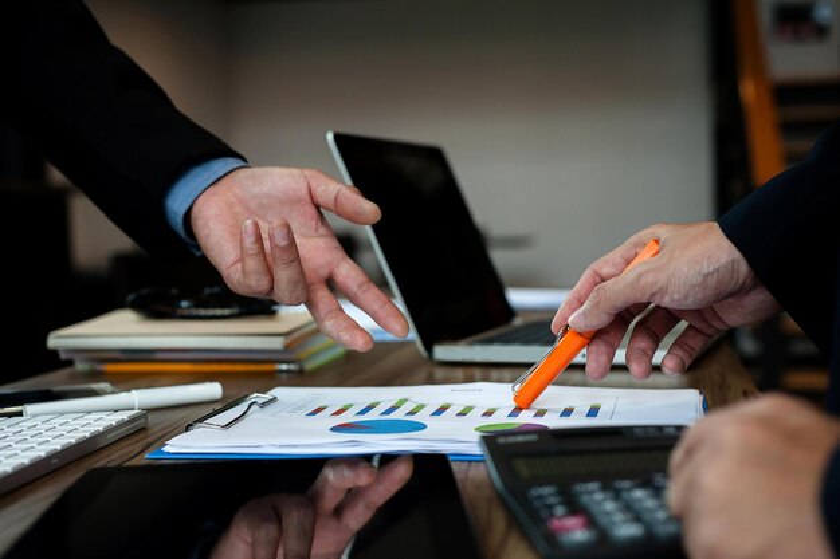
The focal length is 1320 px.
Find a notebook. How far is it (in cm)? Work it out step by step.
Pixel: (440, 255)
Edge pixels: (338, 132), (518, 362)
Apparent size = sqrt((518 - 338)**2 + (362 - 132)**2) = 292 px
Actual size ~ 23.2 cm
Depth = focal length * actual size / apparent size = 1320 * 23.2 / 292 = 104.9 cm
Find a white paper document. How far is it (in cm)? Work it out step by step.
Pixel: (424, 418)
Edge pixels: (163, 451), (702, 402)
Apparent size = sqrt((702 - 163)**2 + (451 - 402)**2) = 541 px
Actual size ~ 30.6 cm
Depth = focal length * actual size / apparent size = 1320 * 30.6 / 541 = 74.7 cm
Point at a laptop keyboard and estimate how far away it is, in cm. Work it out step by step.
Pixel: (525, 334)
Edge pixels: (481, 339), (550, 331)
Apparent size = sqrt((550 - 481)**2 + (339 - 331)**2) = 69 px
Actual size ~ 5.5 cm
Depth = focal length * actual size / apparent size = 1320 * 5.5 / 69 = 105.2 cm
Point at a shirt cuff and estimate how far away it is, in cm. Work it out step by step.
Pixel: (192, 192)
Edge pixels: (172, 227), (220, 157)
Apparent size = sqrt((220 - 172)**2 + (227 - 157)**2) = 85 px
Actual size ~ 5.9 cm
Depth = focal length * actual size / apparent size = 1320 * 5.9 / 85 = 91.6 cm
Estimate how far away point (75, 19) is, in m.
0.943
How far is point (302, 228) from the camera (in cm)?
92.4
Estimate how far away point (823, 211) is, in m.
0.758
